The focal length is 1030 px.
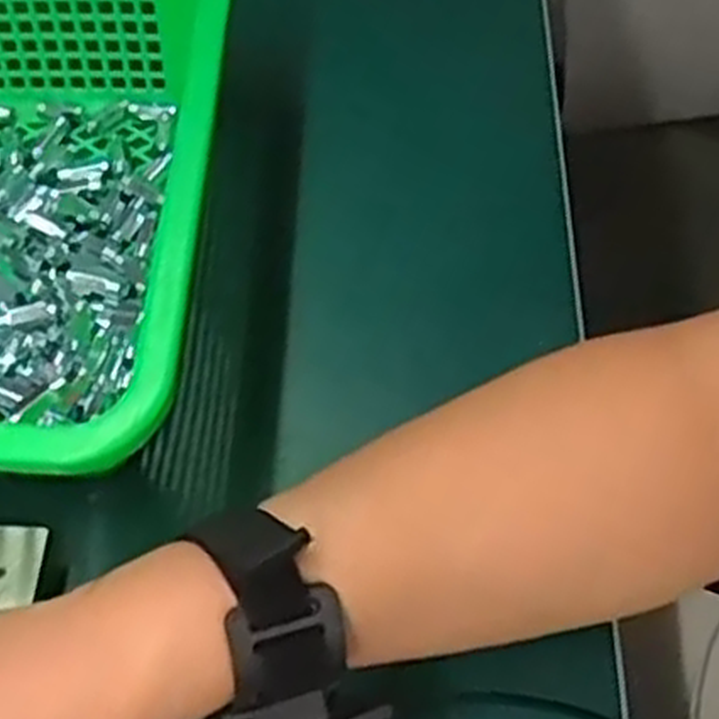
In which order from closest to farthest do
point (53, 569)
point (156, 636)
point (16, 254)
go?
point (156, 636), point (53, 569), point (16, 254)

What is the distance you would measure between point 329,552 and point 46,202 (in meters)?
0.294

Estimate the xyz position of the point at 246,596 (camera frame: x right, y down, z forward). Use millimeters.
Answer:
(-33, 67, 313)

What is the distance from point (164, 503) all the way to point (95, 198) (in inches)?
6.79

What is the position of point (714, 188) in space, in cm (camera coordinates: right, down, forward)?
(44.2, -21.6, 129.5)

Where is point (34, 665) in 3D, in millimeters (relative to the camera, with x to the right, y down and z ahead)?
(-89, 82, 295)

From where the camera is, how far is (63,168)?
0.554m

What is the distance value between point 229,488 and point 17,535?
94mm

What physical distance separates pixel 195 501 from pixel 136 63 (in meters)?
0.251

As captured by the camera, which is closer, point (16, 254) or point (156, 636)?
point (156, 636)

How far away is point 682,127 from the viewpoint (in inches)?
58.60

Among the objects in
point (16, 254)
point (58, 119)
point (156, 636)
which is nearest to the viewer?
point (156, 636)

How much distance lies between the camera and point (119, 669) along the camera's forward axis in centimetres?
29.9

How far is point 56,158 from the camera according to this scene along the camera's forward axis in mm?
554

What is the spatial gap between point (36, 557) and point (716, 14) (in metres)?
1.121

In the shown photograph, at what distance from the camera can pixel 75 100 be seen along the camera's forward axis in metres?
0.578

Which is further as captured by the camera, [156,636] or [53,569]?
[53,569]

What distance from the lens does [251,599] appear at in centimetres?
31.3

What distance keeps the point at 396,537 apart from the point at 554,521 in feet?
0.161

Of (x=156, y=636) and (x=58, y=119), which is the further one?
(x=58, y=119)

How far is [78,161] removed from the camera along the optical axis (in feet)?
1.832

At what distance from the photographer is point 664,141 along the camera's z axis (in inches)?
57.35

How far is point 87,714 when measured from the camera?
0.970 feet
